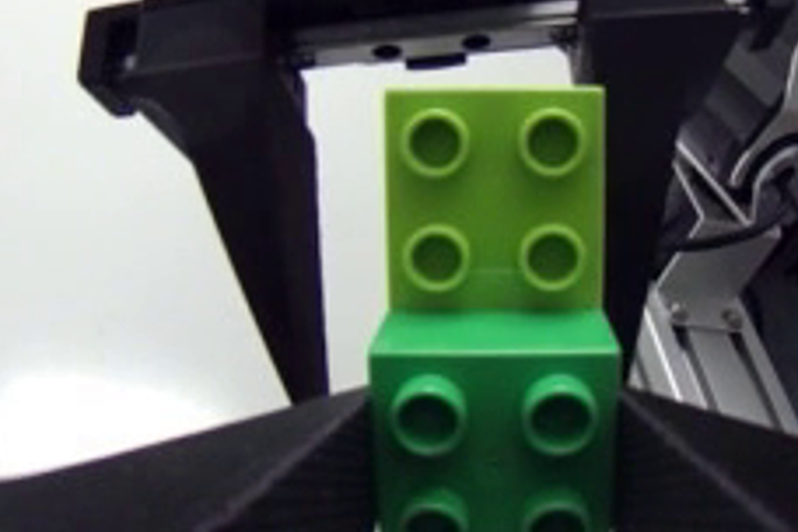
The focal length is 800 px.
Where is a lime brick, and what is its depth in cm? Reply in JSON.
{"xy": [491, 148], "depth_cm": 10.9}
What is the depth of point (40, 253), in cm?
34.2
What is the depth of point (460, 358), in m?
0.094
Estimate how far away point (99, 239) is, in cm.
36.5
